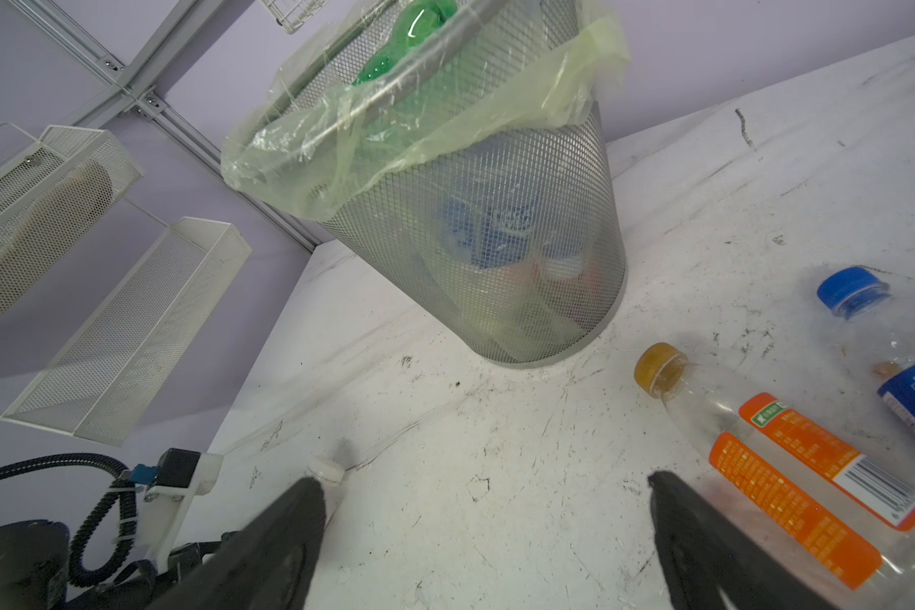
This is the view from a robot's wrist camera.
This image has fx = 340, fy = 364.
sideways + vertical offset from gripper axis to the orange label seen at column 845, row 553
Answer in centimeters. Right 17.6 cm, then down 9.1 cm.
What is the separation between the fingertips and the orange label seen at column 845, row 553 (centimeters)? 20.0 cm.
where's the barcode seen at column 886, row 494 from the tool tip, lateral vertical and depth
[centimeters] Right 19.4 cm, then down 6.5 cm, then forward 4.2 cm.
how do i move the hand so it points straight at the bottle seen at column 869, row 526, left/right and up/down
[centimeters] Right 18.3 cm, then down 7.5 cm.
